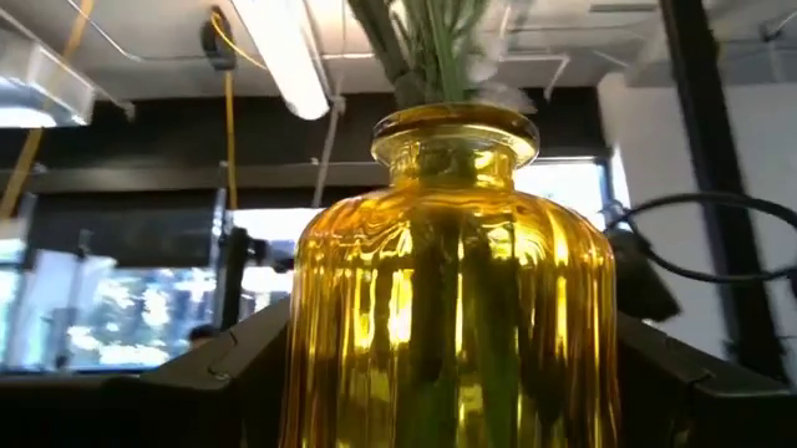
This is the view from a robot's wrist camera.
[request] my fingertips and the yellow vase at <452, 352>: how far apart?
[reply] 4.8 centimeters
